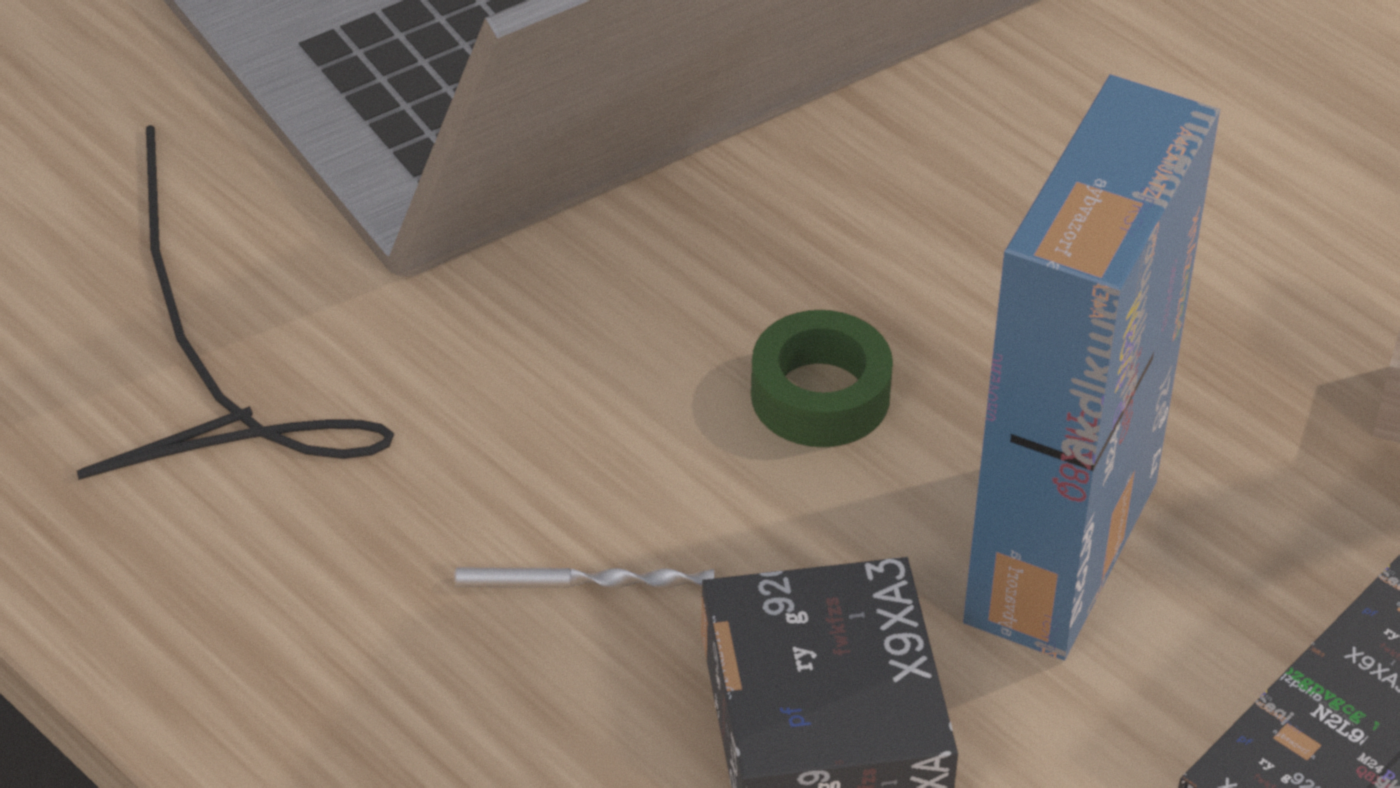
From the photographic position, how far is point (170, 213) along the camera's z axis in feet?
4.166

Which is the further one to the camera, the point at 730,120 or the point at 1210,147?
the point at 730,120

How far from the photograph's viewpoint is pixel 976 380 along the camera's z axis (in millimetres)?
1215

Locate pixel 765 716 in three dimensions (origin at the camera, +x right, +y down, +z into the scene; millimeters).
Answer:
(21, 105, 1070)

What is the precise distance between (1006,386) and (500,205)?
260 millimetres

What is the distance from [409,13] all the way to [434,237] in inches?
5.84

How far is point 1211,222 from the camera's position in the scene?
1.273 m

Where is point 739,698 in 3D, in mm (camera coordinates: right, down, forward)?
(13, 99, 1075)

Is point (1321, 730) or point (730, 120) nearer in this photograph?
point (1321, 730)

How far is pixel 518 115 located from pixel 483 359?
0.114 m

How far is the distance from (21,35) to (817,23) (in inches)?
13.30

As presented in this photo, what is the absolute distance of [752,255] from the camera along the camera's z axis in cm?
125.8

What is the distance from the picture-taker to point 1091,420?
1037mm

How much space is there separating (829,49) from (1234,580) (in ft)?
0.878

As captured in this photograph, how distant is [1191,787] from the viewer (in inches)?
41.77

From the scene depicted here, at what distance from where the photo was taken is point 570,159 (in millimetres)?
1221

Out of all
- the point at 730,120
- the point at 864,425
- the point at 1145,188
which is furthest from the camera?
the point at 730,120

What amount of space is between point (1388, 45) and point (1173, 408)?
0.752 ft

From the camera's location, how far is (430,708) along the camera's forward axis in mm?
1109

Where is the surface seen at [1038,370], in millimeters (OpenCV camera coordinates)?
(106, -7, 1033)

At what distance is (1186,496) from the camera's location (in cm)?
117.7

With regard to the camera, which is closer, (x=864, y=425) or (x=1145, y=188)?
(x=1145, y=188)

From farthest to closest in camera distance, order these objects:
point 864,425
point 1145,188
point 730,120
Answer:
point 730,120
point 864,425
point 1145,188
